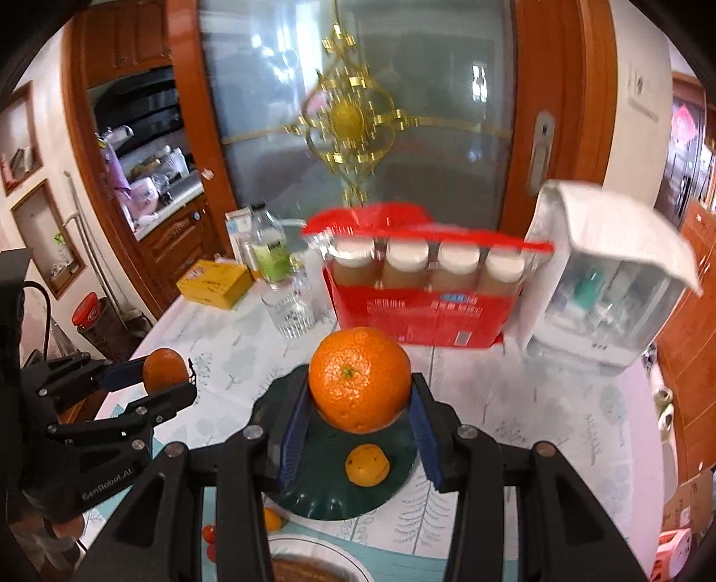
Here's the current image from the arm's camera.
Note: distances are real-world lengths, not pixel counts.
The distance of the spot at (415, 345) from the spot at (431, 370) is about 55 millimetres.
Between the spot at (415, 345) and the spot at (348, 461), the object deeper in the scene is the spot at (415, 345).
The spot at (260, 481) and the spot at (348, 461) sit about 263 millimetres from each other.
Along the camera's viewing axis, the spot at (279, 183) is 548 millimetres out.
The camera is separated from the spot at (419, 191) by 483 millimetres.
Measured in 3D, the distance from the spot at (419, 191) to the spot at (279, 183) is 306 millimetres.
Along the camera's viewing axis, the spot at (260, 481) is 64 millimetres out.
